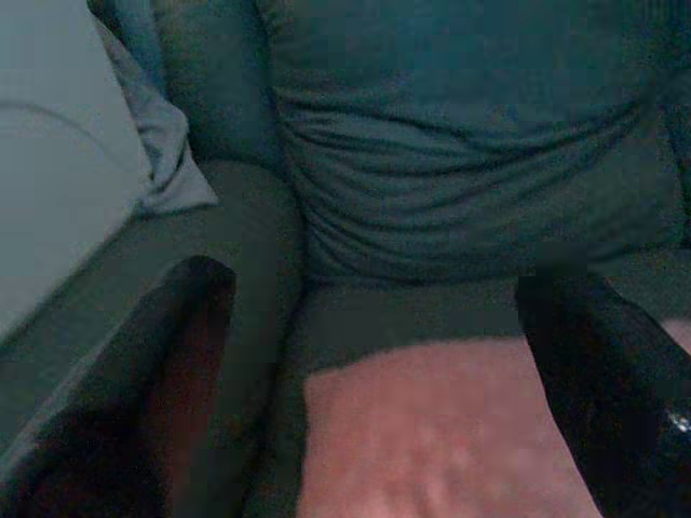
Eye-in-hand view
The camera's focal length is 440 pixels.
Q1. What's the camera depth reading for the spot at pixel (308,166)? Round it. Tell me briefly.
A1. It's 21 inches away.

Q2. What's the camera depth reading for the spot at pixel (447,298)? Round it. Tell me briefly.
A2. It's 20 inches away.

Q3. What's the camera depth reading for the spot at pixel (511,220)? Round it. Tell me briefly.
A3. It's 20 inches away.

